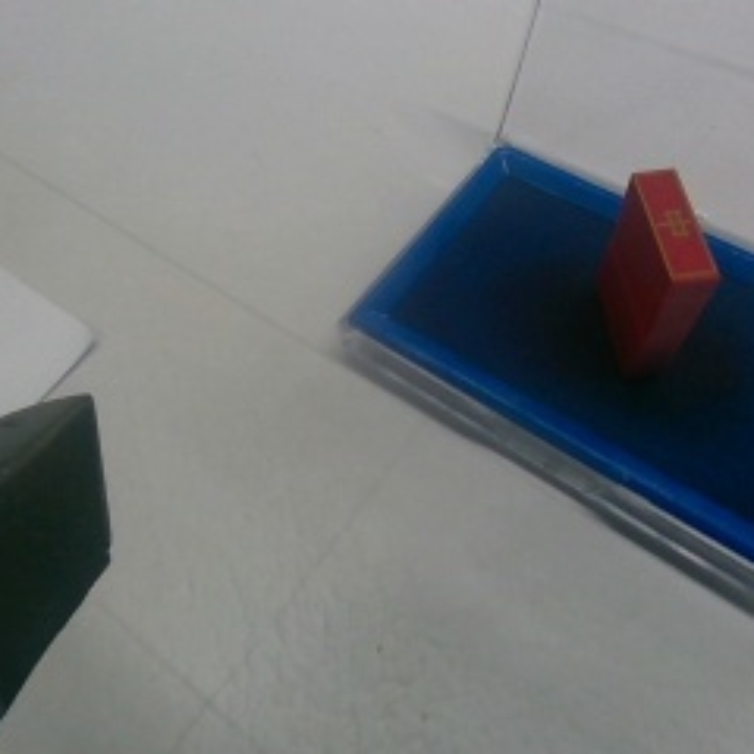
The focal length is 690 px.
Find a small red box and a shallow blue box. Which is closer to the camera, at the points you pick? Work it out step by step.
Small red box: pixel (661, 278), depth ≈ 14.7 cm
Shallow blue box: pixel (475, 325), depth ≈ 19.2 cm
Depths: 14.7 < 19.2
Closer: small red box
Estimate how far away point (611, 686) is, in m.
0.159
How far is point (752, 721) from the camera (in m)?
0.154
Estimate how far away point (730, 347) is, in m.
0.183
